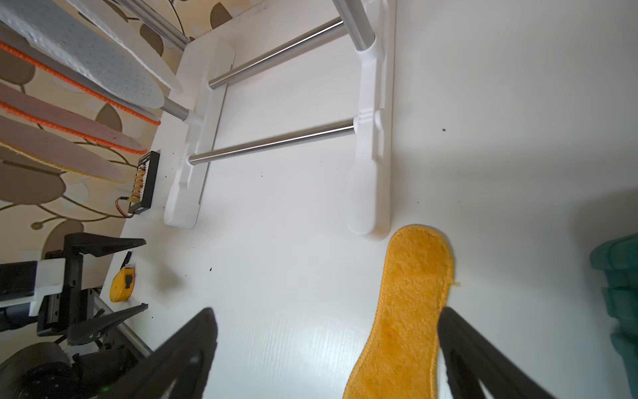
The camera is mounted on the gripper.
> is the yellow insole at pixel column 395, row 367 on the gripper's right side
Yes
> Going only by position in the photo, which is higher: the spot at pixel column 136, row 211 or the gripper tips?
The spot at pixel column 136, row 211
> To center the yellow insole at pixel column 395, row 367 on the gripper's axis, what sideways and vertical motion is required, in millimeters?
right 62 / down 129
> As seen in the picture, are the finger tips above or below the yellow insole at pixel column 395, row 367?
Above
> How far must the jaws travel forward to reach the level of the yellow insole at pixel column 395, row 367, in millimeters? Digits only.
52
